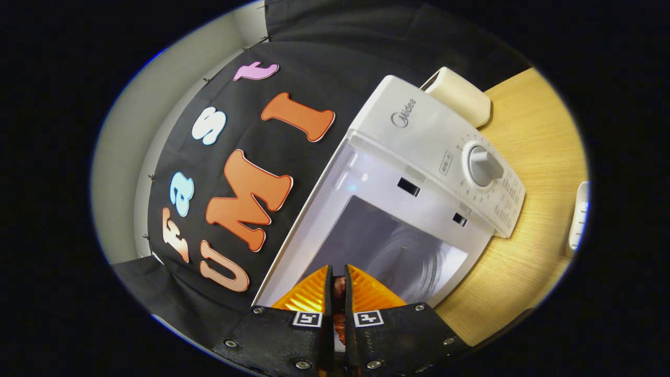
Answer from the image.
The camera sees point (273, 215) at a depth of 53.9 cm.
The scene depth at point (325, 131) is 54.2 cm.
The camera sees point (214, 208) at a depth of 53.6 cm.
